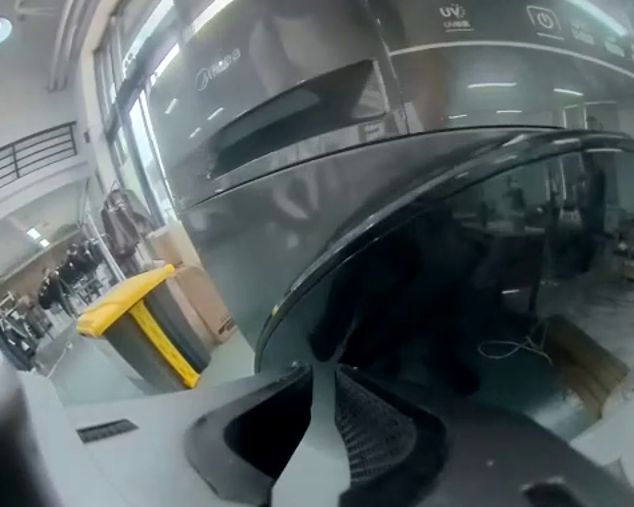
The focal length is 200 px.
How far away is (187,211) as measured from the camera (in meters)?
0.179

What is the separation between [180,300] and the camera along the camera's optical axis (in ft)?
2.883

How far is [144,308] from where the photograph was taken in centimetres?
66.6

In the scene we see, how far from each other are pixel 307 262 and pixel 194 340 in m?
1.060

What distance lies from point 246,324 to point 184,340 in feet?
2.957

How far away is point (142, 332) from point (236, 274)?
32.43 inches

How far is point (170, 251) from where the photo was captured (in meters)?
1.018

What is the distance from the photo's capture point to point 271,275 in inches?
6.60

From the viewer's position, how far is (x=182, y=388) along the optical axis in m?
0.741

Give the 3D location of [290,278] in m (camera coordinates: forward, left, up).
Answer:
(0.160, 0.021, -0.020)

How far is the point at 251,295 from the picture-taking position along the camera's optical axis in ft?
0.626

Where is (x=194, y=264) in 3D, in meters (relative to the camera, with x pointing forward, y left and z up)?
(0.994, 0.659, -0.056)

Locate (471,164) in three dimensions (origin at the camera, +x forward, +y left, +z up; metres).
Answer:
(0.097, -0.092, 0.054)

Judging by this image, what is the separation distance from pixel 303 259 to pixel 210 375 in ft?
3.565

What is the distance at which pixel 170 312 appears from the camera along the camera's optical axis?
0.791 metres

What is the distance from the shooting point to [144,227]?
2350 millimetres
